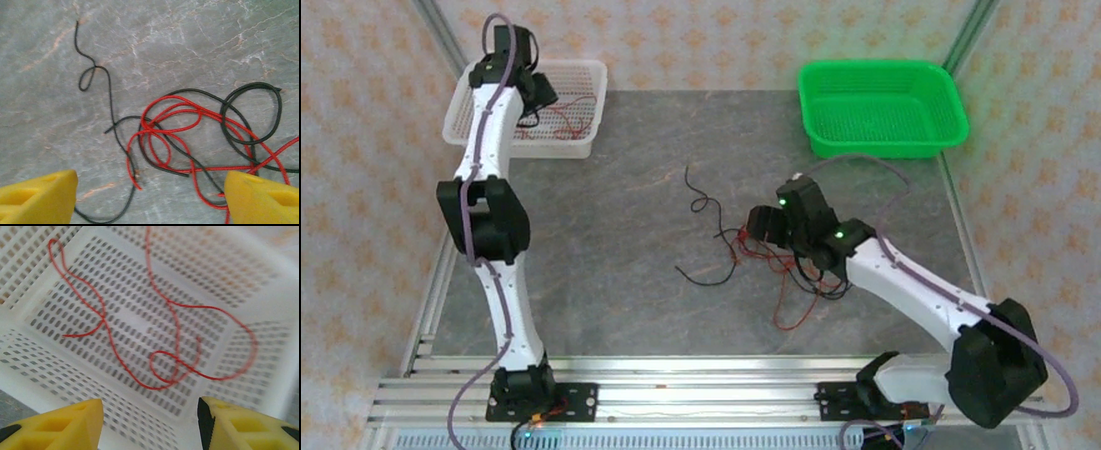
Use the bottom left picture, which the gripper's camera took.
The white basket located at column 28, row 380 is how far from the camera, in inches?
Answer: 6.1 inches
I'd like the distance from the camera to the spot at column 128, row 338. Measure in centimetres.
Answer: 26.7 centimetres
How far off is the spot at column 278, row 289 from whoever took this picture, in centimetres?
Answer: 22.6 centimetres
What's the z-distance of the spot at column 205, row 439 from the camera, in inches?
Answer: 3.2 inches
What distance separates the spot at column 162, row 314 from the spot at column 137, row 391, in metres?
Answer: 0.118 metres
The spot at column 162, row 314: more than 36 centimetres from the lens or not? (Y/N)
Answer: N
